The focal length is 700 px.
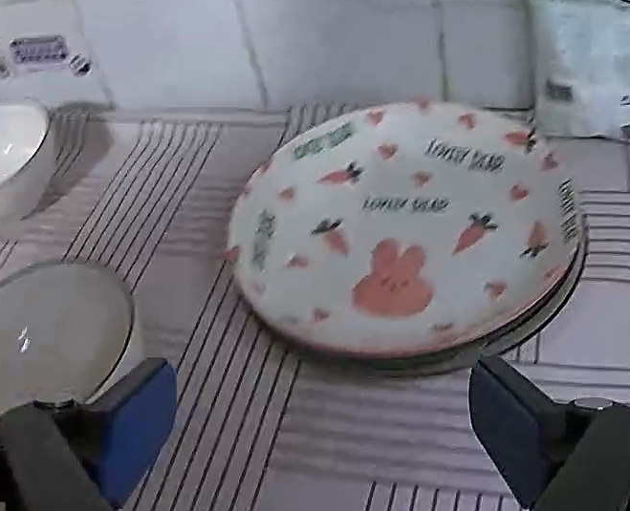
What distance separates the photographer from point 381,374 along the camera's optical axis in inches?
14.84

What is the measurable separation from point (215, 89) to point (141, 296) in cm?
21.2

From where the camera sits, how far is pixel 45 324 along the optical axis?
39.6 centimetres

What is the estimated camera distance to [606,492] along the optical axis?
7.2 centimetres

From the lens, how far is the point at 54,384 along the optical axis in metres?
0.396

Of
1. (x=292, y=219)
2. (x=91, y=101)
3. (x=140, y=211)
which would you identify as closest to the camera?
(x=292, y=219)

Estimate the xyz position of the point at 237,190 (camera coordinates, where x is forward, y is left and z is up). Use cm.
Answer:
(50.4, 5.5, 4.6)

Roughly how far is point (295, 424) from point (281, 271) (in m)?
0.088

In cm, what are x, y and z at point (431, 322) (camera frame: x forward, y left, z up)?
(36.3, -6.0, -3.5)

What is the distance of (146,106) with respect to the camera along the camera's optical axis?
61.0 cm

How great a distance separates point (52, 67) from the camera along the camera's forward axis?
60.5cm

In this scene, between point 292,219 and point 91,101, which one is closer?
point 292,219

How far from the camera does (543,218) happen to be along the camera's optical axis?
1.265ft

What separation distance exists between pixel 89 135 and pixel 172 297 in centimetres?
22.6

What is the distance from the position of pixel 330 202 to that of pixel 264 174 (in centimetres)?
4.5

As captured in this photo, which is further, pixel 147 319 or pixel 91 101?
pixel 91 101

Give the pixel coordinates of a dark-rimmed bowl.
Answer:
(42, 345)

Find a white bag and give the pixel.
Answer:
(605, 38)

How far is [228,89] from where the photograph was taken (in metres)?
0.576
